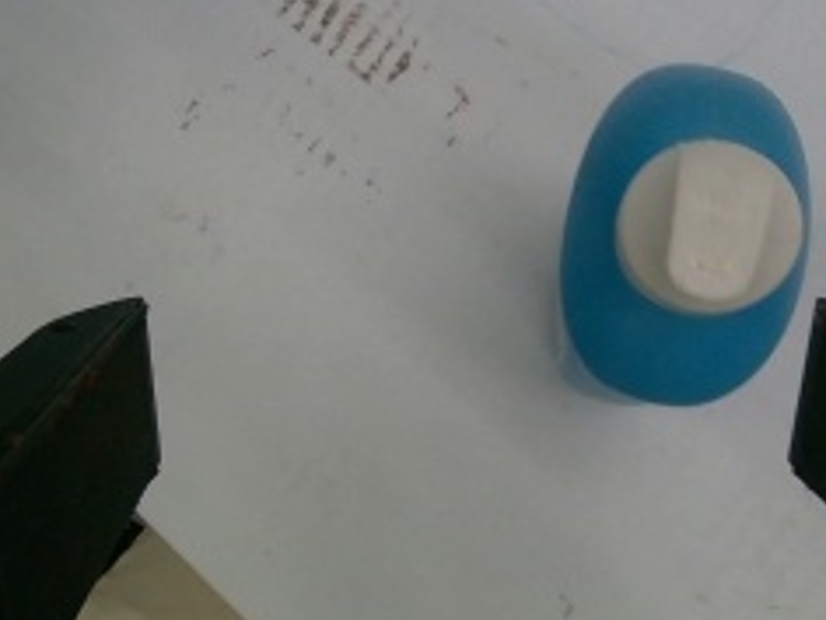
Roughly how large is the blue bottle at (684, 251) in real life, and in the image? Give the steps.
Real span ≈ 7.6 cm
Endpoints: (684, 68), (684, 404)
Apparent span = 404 − 68 = 336 px
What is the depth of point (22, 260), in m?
0.380
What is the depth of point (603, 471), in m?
0.318
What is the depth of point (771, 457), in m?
0.306
